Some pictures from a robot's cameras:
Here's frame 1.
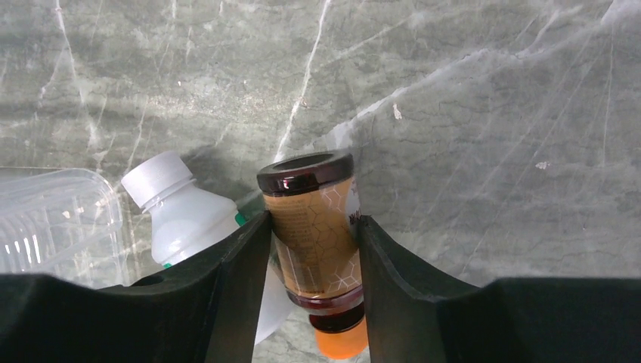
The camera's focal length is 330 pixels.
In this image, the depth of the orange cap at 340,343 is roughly 16 centimeters.
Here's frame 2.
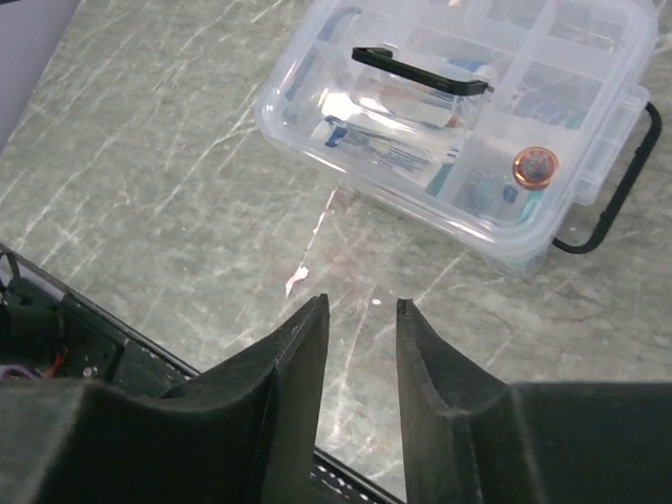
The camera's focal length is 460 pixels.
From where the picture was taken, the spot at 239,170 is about 49 centimeters away.
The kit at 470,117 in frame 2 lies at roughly 27 centimeters from the camera.
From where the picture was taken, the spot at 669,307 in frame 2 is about 31 centimeters away.
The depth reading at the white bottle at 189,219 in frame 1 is 15 centimeters.
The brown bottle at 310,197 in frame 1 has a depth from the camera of 13 centimeters.
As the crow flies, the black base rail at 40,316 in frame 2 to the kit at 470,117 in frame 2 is 48 centimeters.
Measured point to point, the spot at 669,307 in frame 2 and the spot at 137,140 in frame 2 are 57 centimeters apart.
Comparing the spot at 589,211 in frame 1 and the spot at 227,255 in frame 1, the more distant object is the spot at 589,211 in frame 1.
